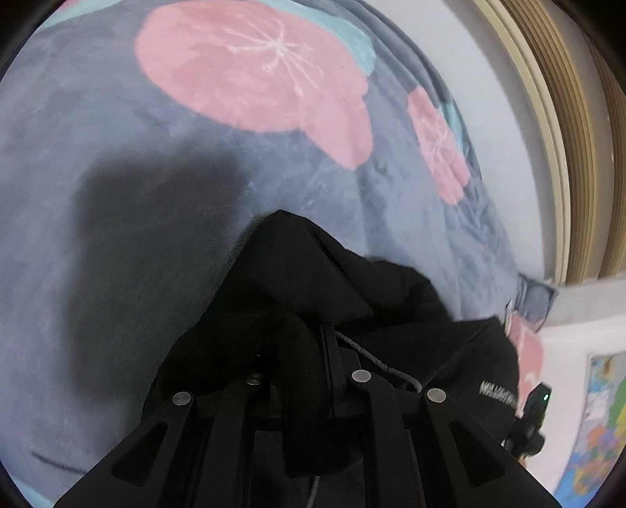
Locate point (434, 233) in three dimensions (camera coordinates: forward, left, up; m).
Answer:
(0.279, -0.162, 0.043)

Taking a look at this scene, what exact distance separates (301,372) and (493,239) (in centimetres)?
60.7

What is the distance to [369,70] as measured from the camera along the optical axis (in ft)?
0.719

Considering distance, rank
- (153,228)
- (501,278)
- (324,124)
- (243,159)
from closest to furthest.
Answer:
(153,228)
(243,159)
(324,124)
(501,278)

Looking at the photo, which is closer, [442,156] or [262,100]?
[262,100]

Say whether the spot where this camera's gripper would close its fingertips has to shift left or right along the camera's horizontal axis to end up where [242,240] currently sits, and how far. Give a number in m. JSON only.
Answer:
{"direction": "left", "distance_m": 0.034}

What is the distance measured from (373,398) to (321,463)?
1.29 inches

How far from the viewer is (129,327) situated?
84 millimetres

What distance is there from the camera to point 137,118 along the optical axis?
8.5cm

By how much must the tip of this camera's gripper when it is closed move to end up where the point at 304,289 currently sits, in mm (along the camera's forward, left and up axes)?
(3, 2, 22)

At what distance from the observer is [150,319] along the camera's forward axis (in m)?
0.091

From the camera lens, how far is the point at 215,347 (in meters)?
0.099

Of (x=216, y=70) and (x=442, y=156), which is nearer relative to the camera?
(x=216, y=70)

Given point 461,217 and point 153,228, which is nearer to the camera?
point 153,228

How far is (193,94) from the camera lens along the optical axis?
103 mm

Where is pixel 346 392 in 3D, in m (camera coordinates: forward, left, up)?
(0.078, -0.014, -0.045)

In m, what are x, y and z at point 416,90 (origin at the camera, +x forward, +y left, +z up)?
(0.290, -0.179, 0.291)

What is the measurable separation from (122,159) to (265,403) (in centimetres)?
12.6

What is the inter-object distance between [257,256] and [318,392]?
0.239 feet

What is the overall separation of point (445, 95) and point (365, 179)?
384mm

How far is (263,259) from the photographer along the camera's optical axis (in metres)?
0.124

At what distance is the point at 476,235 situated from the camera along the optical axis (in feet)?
1.321

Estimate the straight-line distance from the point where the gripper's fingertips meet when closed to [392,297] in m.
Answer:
0.074

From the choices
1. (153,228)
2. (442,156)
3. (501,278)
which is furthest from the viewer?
(501,278)

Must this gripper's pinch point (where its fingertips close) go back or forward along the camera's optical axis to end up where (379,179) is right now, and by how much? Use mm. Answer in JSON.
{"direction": "forward", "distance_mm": 75}

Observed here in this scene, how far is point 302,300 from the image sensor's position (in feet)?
0.432

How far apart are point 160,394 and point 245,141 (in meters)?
0.140
